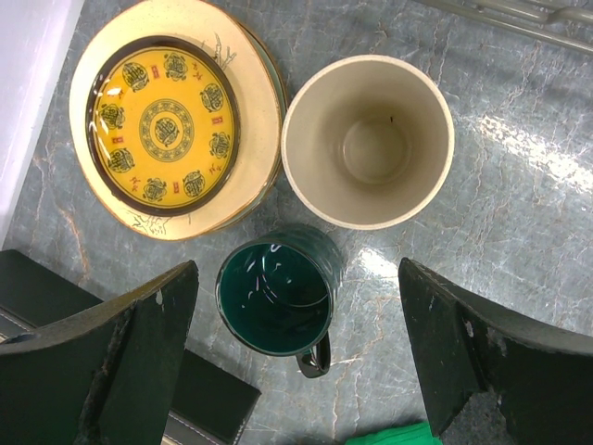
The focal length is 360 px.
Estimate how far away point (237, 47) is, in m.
0.29
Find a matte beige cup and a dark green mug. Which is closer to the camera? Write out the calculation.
Matte beige cup: pixel (369, 138), depth ≈ 30.6 cm
Dark green mug: pixel (279, 282), depth ≈ 34.4 cm
Comparison: 30.6 < 34.4
Closer: matte beige cup
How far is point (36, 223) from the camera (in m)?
0.41
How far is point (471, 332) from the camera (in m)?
0.09
